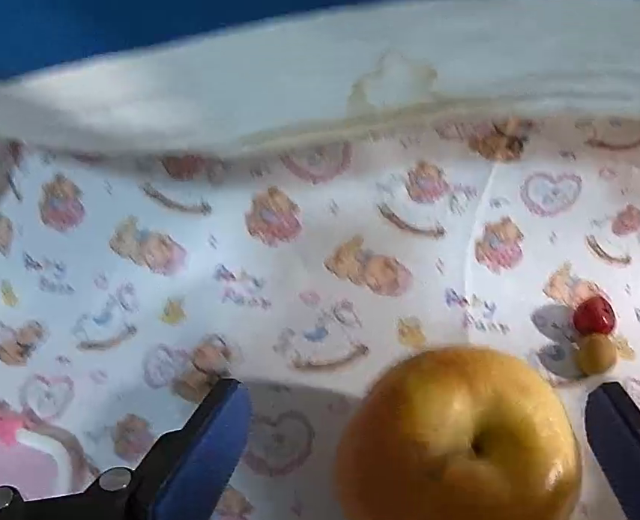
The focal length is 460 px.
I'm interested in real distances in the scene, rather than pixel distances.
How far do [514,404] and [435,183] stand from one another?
0.140m

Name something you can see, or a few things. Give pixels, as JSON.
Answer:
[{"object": "big yellow pear", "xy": [459, 463]}]

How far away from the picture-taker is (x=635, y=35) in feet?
0.361

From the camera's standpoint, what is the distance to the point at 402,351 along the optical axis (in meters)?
0.229

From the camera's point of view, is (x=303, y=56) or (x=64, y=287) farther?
(x=64, y=287)

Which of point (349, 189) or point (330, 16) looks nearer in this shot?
point (330, 16)

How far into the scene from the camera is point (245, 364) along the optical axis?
22.2cm

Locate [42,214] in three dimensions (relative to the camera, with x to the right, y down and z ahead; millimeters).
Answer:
(-171, -26, 243)

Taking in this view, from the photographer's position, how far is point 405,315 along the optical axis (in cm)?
24.3

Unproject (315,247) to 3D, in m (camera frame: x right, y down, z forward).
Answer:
(-0.002, -0.007, 0.260)

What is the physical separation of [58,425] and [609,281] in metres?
0.335

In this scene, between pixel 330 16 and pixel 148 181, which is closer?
pixel 330 16

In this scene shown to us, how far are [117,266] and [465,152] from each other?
21.0 cm

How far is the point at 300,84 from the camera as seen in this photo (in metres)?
0.139

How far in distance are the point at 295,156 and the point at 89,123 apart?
0.393 feet

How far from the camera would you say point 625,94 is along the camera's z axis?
12.3cm

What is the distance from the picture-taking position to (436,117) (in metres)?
0.142

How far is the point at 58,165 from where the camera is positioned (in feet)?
0.768
